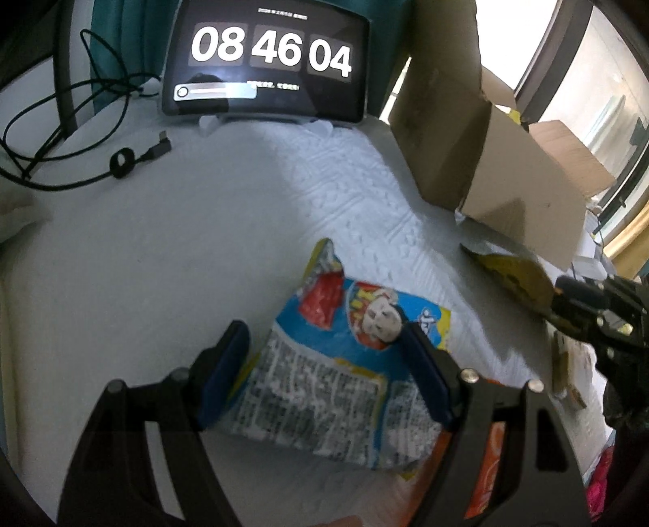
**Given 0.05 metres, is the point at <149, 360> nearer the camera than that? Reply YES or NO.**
NO.

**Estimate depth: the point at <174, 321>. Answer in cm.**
About 11.1 centimetres.

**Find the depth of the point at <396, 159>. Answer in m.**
About 0.287 metres.

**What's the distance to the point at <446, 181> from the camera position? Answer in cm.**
About 21.9 centimetres.

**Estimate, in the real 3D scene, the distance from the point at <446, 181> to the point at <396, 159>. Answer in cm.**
About 8.9 centimetres.

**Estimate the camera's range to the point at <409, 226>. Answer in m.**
About 0.213 metres.

